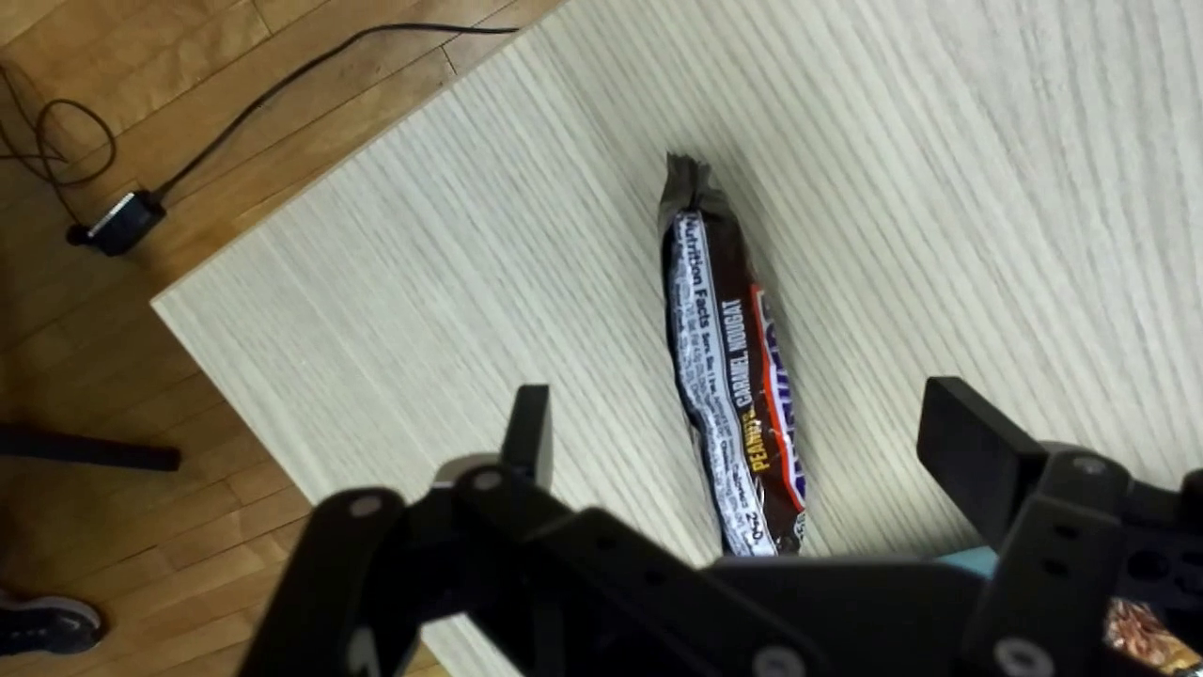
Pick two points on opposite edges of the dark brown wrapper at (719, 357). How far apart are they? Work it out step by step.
Actual size ~ 3.2 cm
Edge pixels: (673, 370), (776, 342)
Apparent size = sqrt((776 - 673)**2 + (370 - 342)**2) = 107 px
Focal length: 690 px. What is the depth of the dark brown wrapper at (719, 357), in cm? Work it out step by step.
Distance from the camera = focal length * actual size / apparent size = 690 * 3.2 / 107 = 20.6 cm
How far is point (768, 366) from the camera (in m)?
0.20
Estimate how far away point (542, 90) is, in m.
0.20
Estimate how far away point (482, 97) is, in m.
0.21
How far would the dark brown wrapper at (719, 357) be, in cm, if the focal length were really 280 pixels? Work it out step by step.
Distance from the camera = focal length * actual size / apparent size = 280 * 3.2 / 107 = 8.4 cm
